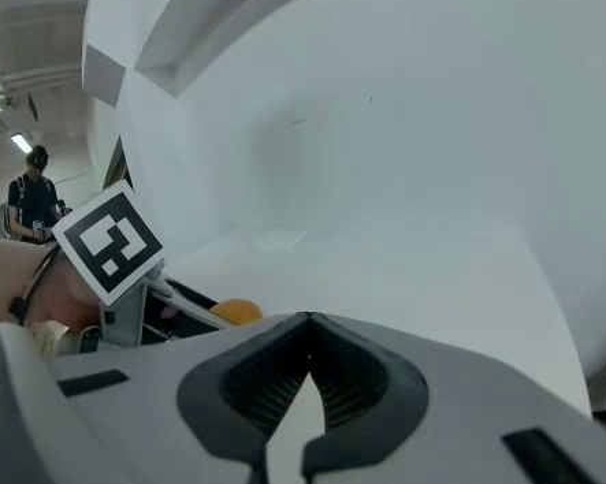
depth of the food at (240,308) (m)	0.244
additional distance point (223,82) beyond point (478,192) (m)	0.204
point (482,189) distance from viewpoint (m)	0.273
point (463,47) z-depth (m)	0.178
